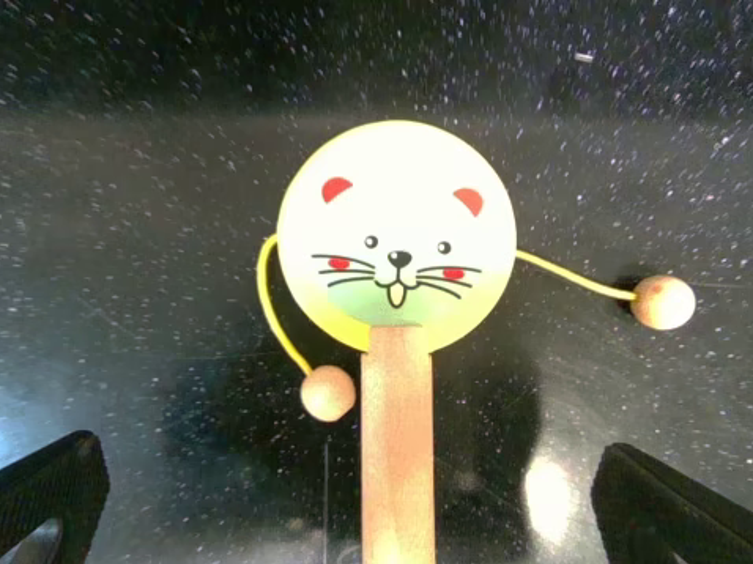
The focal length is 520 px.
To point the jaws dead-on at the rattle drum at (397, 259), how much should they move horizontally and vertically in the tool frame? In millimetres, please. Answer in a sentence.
To aim the arm at the rattle drum at (397, 259), jog it 9 mm right and 29 mm up.
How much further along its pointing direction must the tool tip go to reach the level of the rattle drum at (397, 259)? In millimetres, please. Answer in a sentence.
Projected onto the approach axis, the distance from the fingertips to the rattle drum at (397, 259) comes to 23 mm.
